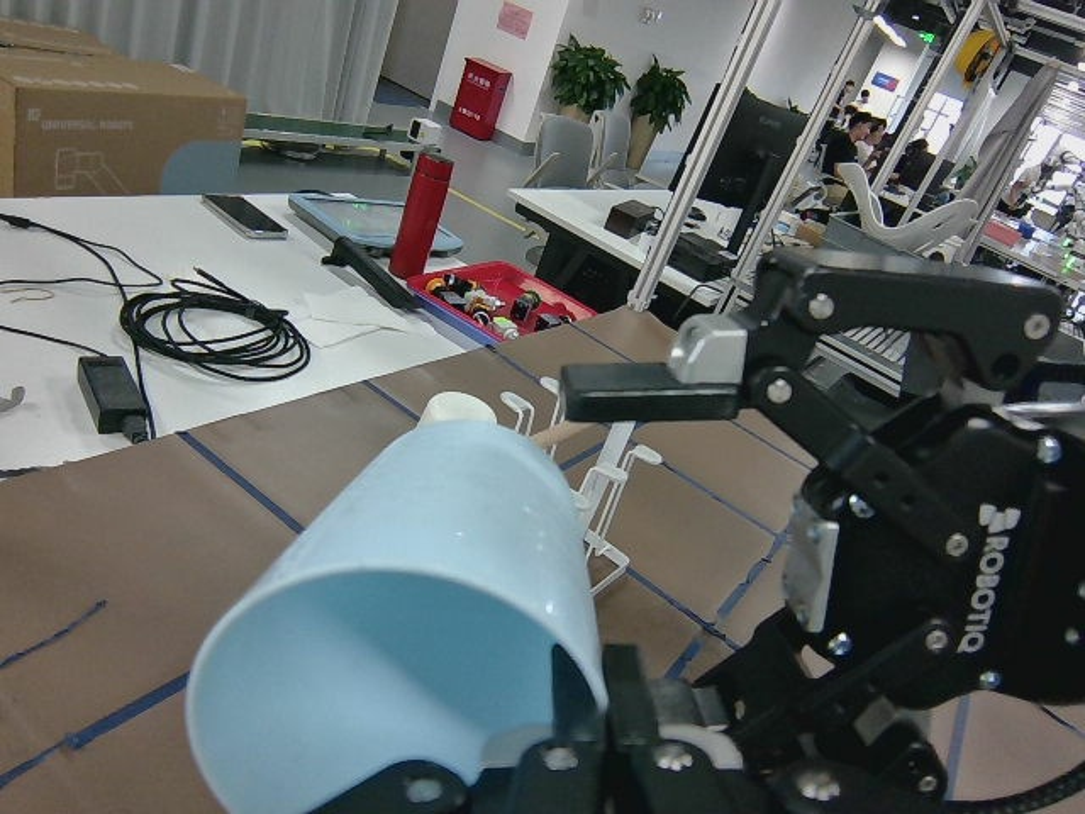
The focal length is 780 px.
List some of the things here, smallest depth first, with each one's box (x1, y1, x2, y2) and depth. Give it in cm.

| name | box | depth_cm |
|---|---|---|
| black power adapter | [78, 356, 147, 443] | 80.8 |
| coiled black cable | [120, 268, 310, 382] | 100.5 |
| red cylindrical bottle | [390, 153, 453, 278] | 132.3 |
| black smartphone | [202, 195, 288, 239] | 136.5 |
| red tray | [407, 261, 595, 341] | 153.6 |
| cardboard box | [0, 19, 117, 56] | 290.2 |

